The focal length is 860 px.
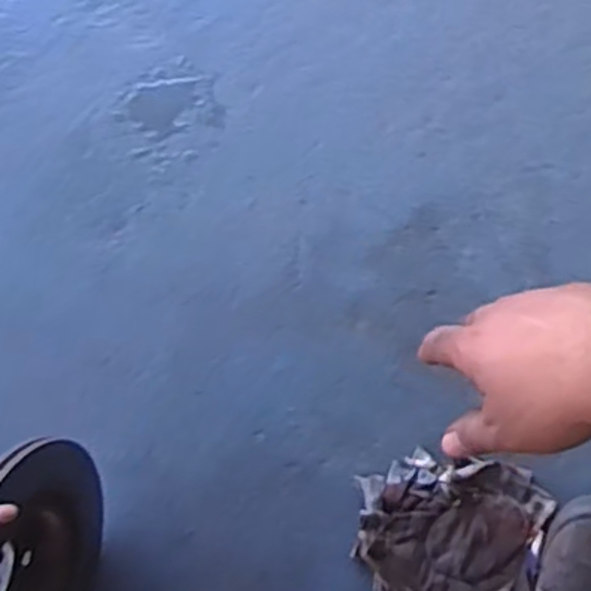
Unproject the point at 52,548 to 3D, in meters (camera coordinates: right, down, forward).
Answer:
(-0.238, 0.249, 0.861)

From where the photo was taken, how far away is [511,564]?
786mm

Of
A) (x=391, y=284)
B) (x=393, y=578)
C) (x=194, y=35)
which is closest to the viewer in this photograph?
(x=393, y=578)

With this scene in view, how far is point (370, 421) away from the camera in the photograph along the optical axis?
88.5 cm

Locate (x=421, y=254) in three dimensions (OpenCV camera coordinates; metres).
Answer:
(0.134, -0.043, 0.907)

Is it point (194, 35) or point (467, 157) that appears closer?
point (467, 157)

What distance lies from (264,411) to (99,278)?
24.2cm

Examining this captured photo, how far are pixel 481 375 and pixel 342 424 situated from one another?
19.40 inches

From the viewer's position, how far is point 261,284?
3.051ft

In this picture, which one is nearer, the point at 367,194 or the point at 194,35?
the point at 367,194

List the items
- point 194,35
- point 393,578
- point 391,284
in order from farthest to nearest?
point 194,35
point 391,284
point 393,578

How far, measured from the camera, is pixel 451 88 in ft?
3.100

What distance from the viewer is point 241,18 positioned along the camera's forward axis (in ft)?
3.362

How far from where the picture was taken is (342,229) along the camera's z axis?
3.034 ft

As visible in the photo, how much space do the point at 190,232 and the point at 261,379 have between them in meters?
0.186

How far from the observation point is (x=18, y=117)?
105.6 cm

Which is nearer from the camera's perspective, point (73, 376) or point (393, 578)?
point (393, 578)

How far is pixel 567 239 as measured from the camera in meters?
0.876

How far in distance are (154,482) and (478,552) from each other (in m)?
0.340

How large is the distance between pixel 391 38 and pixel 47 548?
0.657 meters

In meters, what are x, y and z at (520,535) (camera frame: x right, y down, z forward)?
(0.212, 0.226, 0.792)

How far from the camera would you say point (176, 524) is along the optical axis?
893mm

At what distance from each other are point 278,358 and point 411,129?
0.948 ft
